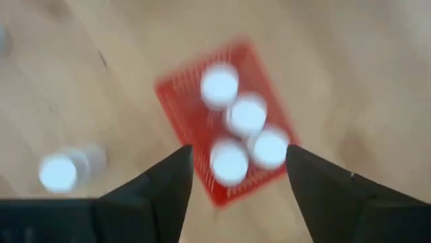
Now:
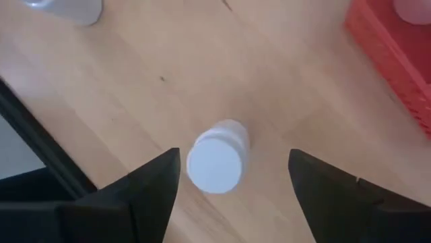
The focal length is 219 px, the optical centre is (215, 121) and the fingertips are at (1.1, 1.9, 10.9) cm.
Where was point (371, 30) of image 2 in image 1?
[164, 103]
